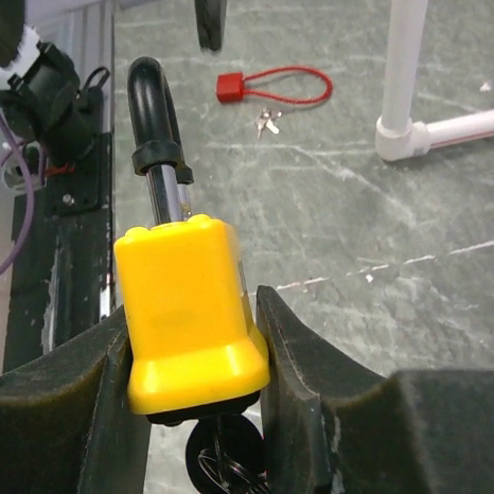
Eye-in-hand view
**5.3cm wide hole, the yellow lock at (197, 342) pass or not**
Yes

**Camera-to-yellow lock at (197, 342) range?**
8.6cm

**Sanity check: how long is the yellow lock at (197, 342) really?**
3.4cm

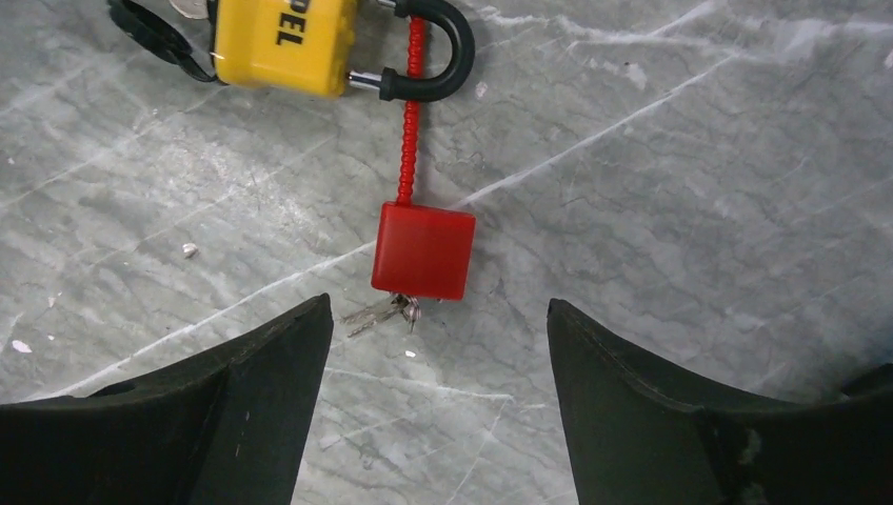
**8cm wide hole, the red block at (425, 234) pass or not**
Yes

**Camera-to-yellow padlock at (280, 39) range?**
13.6cm

